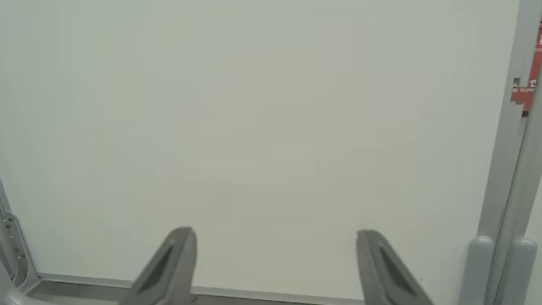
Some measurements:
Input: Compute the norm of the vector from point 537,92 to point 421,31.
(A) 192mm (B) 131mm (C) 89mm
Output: A
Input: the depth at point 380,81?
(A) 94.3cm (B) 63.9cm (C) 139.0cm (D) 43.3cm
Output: B
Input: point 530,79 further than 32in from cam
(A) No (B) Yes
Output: A
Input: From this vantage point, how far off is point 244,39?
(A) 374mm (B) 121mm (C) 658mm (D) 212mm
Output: C
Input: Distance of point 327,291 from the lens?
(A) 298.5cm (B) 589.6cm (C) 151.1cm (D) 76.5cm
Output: D
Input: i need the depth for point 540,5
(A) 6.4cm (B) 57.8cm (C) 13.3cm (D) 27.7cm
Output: B
